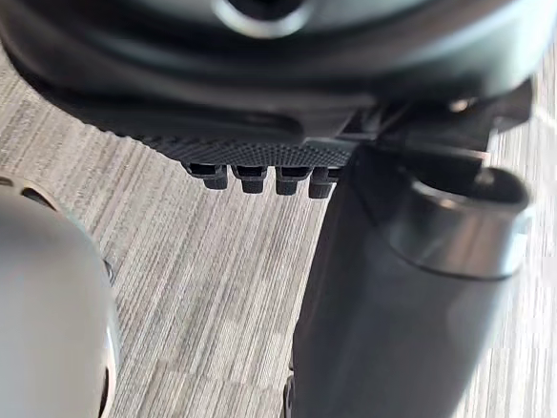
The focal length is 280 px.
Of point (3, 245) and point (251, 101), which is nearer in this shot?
point (251, 101)

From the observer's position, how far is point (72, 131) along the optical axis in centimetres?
54.4

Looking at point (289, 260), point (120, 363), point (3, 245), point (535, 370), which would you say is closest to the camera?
point (3, 245)

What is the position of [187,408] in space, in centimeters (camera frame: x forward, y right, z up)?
(54.4, -18.2, -39.8)

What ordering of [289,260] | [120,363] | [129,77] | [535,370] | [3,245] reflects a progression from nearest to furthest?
[129,77]
[3,245]
[120,363]
[289,260]
[535,370]

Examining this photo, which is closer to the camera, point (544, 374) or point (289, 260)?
point (289, 260)

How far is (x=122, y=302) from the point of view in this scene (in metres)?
0.531

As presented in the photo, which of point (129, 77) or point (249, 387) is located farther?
point (249, 387)

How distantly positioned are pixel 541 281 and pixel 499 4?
142.8 centimetres

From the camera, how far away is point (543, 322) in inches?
40.39

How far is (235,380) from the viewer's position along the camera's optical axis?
0.587 metres

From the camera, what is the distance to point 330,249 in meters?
0.061

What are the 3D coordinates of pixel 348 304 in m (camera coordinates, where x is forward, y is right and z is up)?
(0.057, 0.014, -0.020)

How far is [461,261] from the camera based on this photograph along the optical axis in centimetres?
4.6

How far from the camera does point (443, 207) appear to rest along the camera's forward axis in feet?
0.149

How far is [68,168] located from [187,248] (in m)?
0.259

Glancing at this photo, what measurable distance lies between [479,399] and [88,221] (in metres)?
1.171

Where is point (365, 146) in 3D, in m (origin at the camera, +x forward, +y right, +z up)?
(0.057, 0.017, 0.012)

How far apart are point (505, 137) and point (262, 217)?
1038 millimetres

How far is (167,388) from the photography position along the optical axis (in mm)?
537

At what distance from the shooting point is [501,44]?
0.160 feet

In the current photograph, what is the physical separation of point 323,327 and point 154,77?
0.198 ft

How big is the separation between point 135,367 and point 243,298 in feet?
0.783
